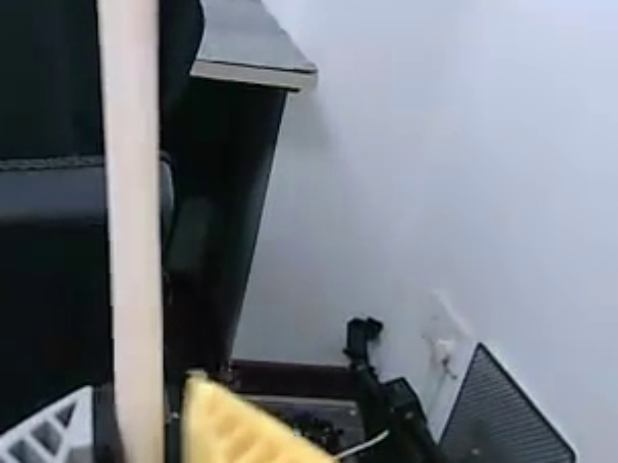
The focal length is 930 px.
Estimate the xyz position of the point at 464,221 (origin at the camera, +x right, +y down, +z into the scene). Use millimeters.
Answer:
(226, -14, 1421)

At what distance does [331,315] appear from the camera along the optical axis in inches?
64.70

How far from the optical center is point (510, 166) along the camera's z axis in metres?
1.321

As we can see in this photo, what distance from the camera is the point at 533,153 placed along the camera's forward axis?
1274 millimetres

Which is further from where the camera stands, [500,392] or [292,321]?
[292,321]

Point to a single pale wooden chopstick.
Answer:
[125,88]

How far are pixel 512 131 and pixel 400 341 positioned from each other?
439mm

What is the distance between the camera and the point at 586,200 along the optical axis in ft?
3.895

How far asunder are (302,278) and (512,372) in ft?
1.427

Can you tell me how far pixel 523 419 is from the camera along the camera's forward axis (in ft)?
4.369

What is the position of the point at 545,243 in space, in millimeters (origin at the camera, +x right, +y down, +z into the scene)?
(300, 17, 1252)

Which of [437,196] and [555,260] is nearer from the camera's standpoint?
[555,260]

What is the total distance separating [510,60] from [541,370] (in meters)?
0.418

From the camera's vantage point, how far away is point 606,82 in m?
1.155

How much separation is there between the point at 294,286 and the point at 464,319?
1.058 ft

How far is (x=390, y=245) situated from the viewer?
62.87 inches

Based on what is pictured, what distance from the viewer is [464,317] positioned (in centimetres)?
142.3
